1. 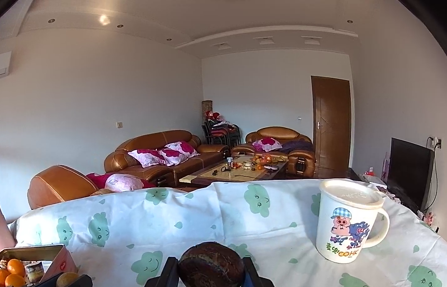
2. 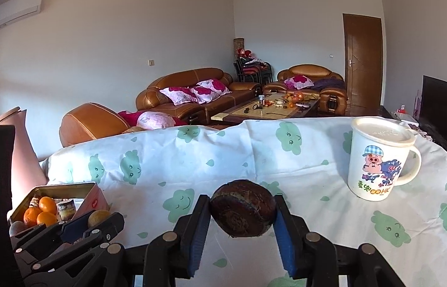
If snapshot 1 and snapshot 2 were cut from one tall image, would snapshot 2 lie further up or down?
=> Down
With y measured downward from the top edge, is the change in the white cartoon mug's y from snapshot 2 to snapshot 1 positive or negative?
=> Positive
